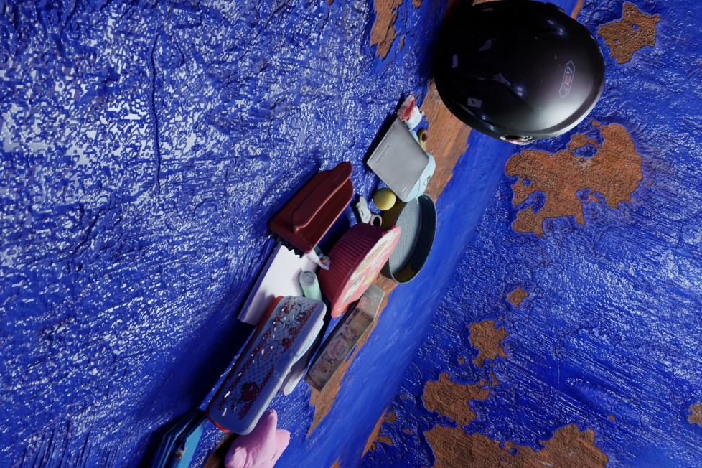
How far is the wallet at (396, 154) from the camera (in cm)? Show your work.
Opposite edges: (379, 141), (426, 187)
True size parallel to the image plane ≈ 10.9 cm
Apparent size = sqrt((426 - 379)^2 + (187 - 141)^2) = 66 px
Focal length ≈ 660 px
Depth = focal length * true size / apparent size = 660 * 10.9 / 66 = 109.0 cm
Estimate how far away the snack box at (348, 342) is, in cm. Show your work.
Opposite edges: (379, 287), (311, 385)
True size parallel to the image plane ≈ 22.9 cm
Apparent size = sqrt((379 - 311)^2 + (385 - 287)^2) = 119 px
Depth = focal length * true size / apparent size = 660 * 22.9 / 119 = 127.0 cm
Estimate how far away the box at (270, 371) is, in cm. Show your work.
Opposite edges: (309, 298), (222, 429)
True size parallel to the image plane ≈ 21.2 cm
Apparent size = sqrt((309 - 222)^2 + (429 - 298)^2) = 157 px
Depth = focal length * true size / apparent size = 660 * 21.2 / 157 = 89.1 cm
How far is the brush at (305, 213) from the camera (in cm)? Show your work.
Opposite edges: (351, 163), (282, 239)
True size parallel to the image plane ≈ 13.4 cm
Apparent size = sqrt((351 - 282)^2 + (239 - 163)^2) = 103 px
Depth = focal length * true size / apparent size = 660 * 13.4 / 103 = 85.9 cm
